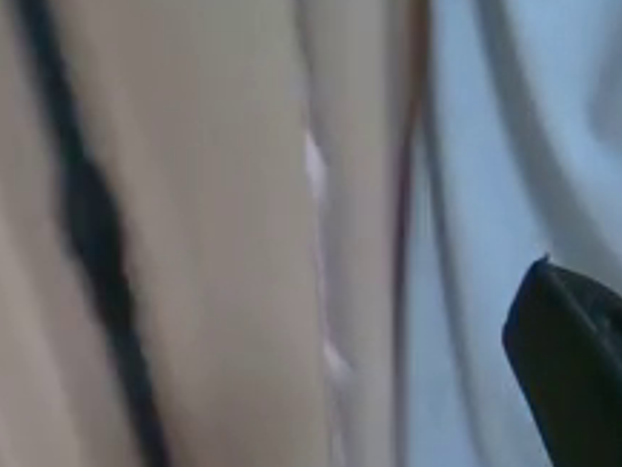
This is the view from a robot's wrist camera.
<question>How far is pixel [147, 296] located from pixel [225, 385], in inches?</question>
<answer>approximately 4.8 in</answer>
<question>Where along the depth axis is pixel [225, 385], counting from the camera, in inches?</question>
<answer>approximately 33.4 in</answer>
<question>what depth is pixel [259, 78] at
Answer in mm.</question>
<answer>approximately 652 mm</answer>
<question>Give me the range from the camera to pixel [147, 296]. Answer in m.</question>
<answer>approximately 0.784 m</answer>
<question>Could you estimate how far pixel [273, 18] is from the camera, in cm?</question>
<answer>approximately 62.6 cm</answer>
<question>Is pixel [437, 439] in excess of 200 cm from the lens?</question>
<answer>no</answer>
